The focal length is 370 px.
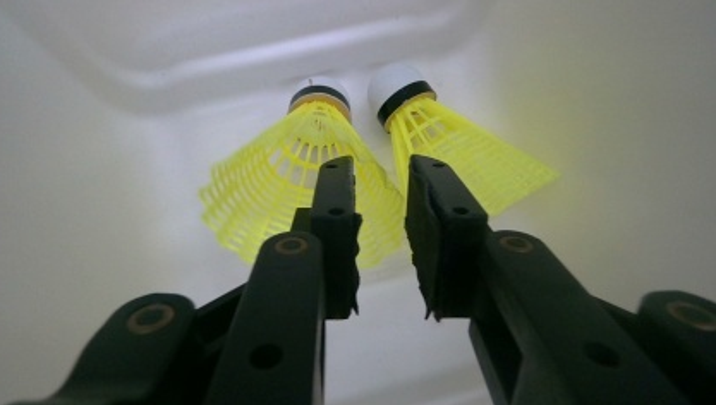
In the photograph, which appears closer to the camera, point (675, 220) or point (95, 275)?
point (95, 275)

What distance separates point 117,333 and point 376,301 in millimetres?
134

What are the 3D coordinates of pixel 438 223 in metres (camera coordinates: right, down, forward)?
(0.018, 0.005, 0.084)

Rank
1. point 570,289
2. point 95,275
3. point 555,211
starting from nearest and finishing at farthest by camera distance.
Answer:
1. point 570,289
2. point 95,275
3. point 555,211

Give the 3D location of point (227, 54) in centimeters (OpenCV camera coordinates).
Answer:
(-6.0, -6.8, 17.1)

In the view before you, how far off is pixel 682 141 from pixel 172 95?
25.9 cm

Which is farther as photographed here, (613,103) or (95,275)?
(613,103)

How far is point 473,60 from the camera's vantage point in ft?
0.60

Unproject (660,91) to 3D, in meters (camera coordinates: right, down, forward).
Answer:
(0.159, -0.058, 0.196)

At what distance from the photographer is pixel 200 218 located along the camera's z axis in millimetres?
170

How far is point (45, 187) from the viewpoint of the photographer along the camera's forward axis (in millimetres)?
165

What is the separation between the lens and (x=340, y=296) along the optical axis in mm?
84

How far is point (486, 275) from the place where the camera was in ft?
0.25

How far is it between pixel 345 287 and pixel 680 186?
21.0 cm

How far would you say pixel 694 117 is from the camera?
0.20 m

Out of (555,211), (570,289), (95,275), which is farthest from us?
(555,211)

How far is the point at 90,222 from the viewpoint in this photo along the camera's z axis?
0.17 meters

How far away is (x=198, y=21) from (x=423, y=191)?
140mm

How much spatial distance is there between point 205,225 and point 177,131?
0.148ft

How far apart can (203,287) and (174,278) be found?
0.01m

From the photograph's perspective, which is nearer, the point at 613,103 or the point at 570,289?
the point at 570,289

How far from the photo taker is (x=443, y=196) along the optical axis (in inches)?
3.45

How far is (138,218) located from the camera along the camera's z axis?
0.17m
